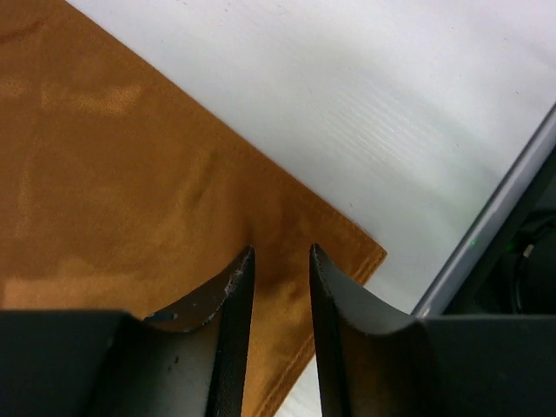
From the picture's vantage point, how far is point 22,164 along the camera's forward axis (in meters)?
0.145

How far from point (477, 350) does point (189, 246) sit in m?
0.134

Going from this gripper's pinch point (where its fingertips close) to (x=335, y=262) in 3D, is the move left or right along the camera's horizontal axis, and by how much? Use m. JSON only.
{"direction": "right", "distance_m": 0.026}

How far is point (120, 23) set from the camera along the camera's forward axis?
152 mm

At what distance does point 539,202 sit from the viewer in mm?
163

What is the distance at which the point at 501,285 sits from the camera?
0.157 m

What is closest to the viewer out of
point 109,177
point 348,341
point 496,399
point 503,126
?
point 496,399

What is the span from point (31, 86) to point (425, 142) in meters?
0.181

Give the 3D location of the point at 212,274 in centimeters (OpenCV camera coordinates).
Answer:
(-3.2, 2.9, 15.3)

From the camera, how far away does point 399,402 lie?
0.140 ft

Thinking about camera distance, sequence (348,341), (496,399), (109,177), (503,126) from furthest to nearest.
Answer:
(503,126)
(109,177)
(348,341)
(496,399)

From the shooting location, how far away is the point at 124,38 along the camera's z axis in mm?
152

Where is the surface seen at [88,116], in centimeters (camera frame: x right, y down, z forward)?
(-8.6, -4.1, 14.9)

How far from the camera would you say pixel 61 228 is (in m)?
0.146

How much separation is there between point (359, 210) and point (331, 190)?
16mm

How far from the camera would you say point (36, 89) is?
14.7 centimetres

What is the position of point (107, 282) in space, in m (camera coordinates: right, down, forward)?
(-0.077, 0.032, 0.147)

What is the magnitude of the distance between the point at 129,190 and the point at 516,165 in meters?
0.188

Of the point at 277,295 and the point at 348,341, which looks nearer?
the point at 348,341

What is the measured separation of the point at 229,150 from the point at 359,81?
7.1 cm

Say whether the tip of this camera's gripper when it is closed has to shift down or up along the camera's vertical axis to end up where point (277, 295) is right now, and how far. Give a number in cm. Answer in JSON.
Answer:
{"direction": "down", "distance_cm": 2.1}

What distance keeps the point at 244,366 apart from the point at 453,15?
18.9cm

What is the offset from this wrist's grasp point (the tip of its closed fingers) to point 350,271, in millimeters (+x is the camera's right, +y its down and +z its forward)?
(33, 10, 10)

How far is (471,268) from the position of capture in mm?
165

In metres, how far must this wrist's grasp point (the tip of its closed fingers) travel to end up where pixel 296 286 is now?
0.020

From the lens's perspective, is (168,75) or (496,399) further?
(168,75)

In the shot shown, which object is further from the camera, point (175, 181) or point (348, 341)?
point (175, 181)
